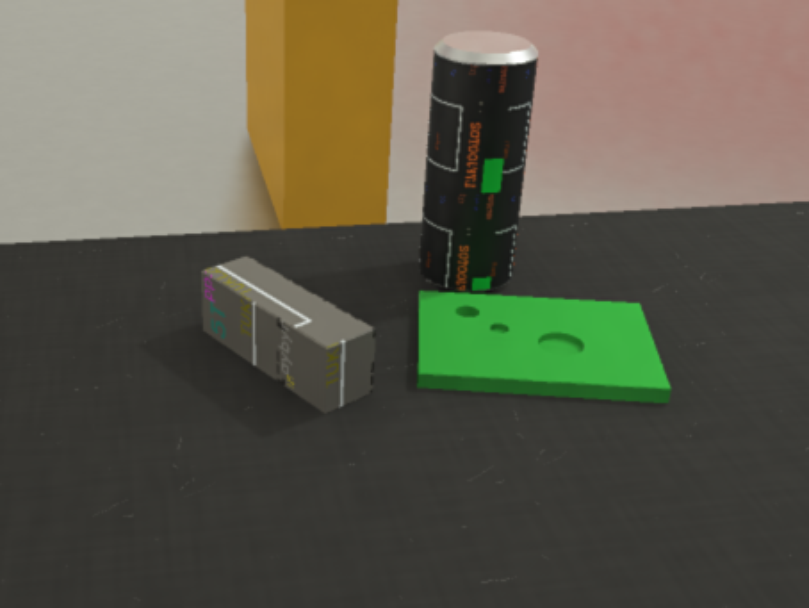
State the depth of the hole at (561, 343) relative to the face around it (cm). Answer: about 0.4cm
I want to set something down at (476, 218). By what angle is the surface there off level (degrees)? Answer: about 90°
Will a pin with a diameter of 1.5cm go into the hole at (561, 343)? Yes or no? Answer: yes
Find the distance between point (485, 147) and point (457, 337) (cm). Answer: about 9.9cm
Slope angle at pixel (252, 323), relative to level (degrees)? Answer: about 90°
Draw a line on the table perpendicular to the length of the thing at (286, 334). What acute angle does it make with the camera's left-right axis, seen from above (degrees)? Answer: about 46°
